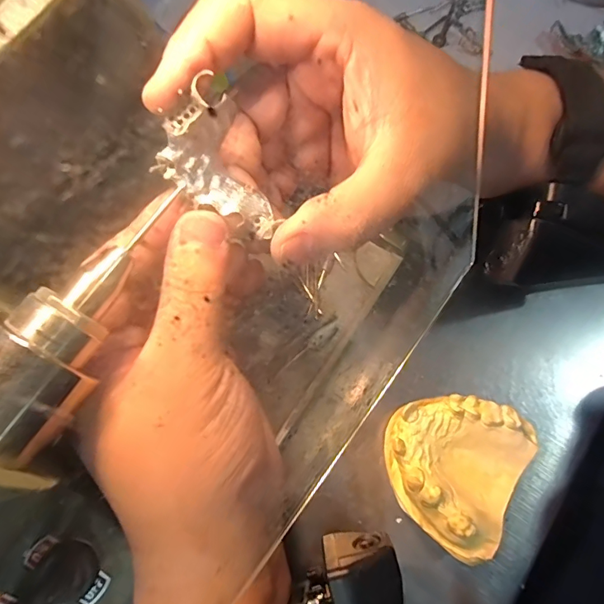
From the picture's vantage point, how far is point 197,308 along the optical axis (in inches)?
5.78

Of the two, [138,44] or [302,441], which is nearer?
[138,44]

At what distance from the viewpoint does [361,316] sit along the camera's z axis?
23.7 cm

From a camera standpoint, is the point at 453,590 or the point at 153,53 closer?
the point at 153,53

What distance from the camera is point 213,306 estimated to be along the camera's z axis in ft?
0.489

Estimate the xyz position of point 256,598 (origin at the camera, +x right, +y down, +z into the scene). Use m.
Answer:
(-0.016, 0.104, 0.153)

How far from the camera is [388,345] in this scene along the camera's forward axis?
24.8cm

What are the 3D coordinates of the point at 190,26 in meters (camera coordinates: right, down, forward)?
(-0.034, -0.084, 0.133)

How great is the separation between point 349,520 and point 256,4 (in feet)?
0.741

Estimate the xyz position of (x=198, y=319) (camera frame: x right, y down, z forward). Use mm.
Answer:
(-34, 6, 146)

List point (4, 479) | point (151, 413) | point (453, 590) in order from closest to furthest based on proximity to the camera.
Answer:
point (4, 479)
point (151, 413)
point (453, 590)

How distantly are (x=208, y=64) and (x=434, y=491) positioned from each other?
0.192m

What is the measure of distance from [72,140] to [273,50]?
9.3cm

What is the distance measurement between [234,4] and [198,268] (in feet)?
0.270

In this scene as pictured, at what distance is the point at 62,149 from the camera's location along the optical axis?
0.179m

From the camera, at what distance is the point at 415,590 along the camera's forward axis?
0.714ft

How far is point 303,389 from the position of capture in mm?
226

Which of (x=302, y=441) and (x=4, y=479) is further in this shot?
(x=302, y=441)

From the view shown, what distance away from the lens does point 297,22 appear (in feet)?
0.465

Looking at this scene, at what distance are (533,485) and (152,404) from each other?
202 millimetres

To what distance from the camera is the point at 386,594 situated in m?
0.171

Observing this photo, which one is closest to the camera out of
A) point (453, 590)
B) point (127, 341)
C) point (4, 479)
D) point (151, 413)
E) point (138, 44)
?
point (4, 479)

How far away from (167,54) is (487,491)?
0.747 feet
